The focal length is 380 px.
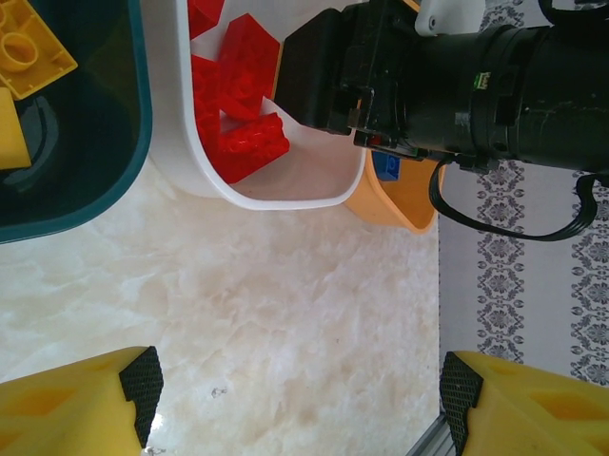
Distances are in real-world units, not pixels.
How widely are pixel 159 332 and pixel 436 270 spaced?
470 millimetres

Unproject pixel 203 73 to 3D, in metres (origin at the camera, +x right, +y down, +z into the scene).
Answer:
(-0.058, -0.096, 0.227)

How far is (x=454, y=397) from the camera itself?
8.7 cm

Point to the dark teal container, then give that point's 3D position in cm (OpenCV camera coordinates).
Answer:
(95,190), at (-8.2, -1.6, 15.0)

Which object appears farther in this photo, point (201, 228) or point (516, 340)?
point (516, 340)

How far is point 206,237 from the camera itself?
261 millimetres

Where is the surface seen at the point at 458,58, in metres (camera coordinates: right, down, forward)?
(0.069, -0.075, 0.161)

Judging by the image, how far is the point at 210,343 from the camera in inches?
10.43

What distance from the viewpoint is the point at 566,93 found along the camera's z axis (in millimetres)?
134

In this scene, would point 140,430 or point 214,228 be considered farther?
point 214,228

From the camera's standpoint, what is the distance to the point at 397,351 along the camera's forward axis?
19.28 inches

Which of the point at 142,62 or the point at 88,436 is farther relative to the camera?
the point at 142,62

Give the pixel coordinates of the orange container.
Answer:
(400, 205)

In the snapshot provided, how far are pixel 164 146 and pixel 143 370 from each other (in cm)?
13.8

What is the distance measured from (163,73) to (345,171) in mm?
153

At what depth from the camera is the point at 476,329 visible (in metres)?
0.646

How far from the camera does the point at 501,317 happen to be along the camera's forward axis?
61.8 centimetres

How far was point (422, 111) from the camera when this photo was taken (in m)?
0.175

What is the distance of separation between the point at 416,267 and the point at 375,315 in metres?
0.127

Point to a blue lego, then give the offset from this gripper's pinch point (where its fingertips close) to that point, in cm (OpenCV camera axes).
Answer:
(385, 166), offset (9.3, -10.4, 30.8)
